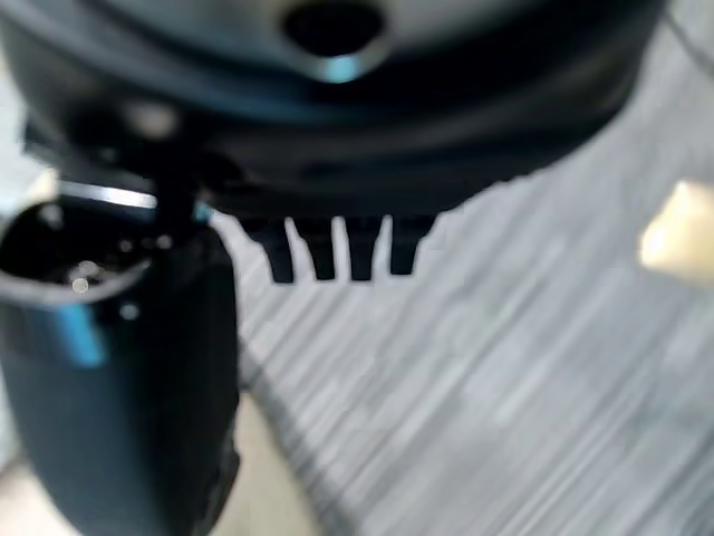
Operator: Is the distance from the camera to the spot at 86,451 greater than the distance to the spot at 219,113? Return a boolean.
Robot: true
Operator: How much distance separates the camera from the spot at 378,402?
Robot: 68.1 cm
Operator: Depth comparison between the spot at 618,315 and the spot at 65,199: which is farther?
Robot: the spot at 618,315
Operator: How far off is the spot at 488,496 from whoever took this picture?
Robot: 52.6 cm
